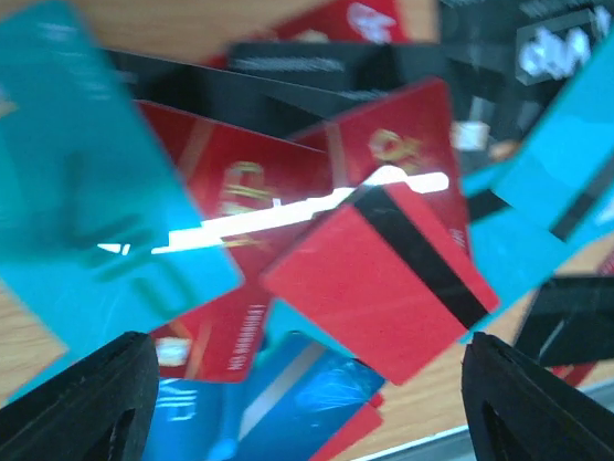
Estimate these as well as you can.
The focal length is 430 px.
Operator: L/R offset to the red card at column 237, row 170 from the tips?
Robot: Left 2.0 cm
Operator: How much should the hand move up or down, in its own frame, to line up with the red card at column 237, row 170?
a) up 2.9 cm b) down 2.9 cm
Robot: a
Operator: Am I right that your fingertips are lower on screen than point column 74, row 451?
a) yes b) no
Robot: b
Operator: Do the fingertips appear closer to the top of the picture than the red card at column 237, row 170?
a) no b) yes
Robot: a
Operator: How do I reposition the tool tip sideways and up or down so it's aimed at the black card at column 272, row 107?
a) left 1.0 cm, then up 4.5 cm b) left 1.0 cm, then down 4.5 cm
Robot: a
